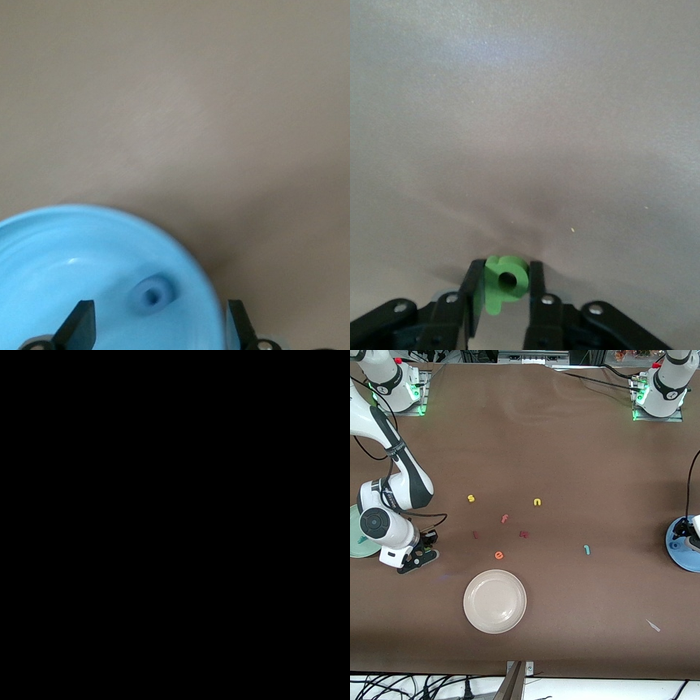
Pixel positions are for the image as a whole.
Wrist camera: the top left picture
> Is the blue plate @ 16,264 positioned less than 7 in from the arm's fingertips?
Yes.
